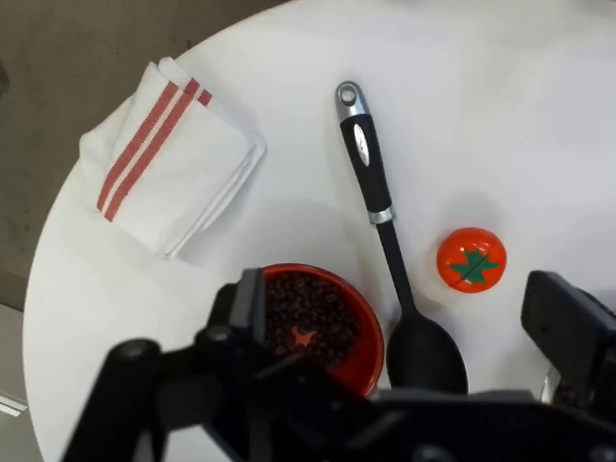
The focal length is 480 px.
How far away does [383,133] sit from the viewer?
1.459 ft

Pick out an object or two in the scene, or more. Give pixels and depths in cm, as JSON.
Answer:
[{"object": "folded white tea towel", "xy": [186, 167], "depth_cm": 44.0}, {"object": "toy tomato", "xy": [471, 260], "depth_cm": 41.3}, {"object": "spoon", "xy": [393, 264], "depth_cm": 44.3}]

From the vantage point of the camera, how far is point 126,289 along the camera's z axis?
53.4 centimetres

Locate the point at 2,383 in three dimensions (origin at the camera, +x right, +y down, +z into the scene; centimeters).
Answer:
(-80.5, 40.2, 124.5)

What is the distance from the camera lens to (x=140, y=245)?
0.517 m

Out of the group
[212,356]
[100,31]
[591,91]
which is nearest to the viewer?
[212,356]

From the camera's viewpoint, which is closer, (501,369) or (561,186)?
(561,186)

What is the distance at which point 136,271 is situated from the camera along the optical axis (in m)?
0.526

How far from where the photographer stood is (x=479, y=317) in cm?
46.6

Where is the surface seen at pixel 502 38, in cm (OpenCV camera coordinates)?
(16.6, -16.5, 40.9)

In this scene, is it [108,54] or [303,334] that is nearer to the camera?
[303,334]

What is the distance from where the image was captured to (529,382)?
1.544 ft

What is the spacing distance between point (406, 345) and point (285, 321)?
12.7cm

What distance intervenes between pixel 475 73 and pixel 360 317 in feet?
0.804

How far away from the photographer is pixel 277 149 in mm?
466

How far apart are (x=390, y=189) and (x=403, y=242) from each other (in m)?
0.053

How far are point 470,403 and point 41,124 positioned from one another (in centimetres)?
153.9

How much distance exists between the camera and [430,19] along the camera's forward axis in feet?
1.365
